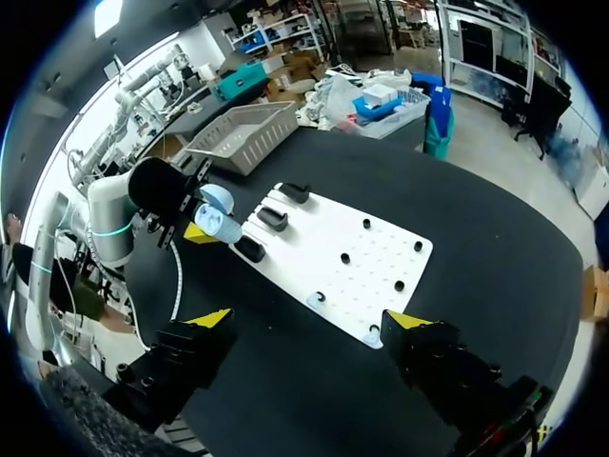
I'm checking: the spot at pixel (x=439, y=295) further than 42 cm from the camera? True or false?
False.
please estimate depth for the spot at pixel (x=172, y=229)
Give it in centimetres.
22.5 cm.
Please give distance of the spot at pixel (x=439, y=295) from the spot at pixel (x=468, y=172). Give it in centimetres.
25.1 cm.
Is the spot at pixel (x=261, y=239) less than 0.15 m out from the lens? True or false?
False.
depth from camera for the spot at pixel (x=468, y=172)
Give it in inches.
10.9 in.
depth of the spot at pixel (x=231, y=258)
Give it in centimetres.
34.0 cm.
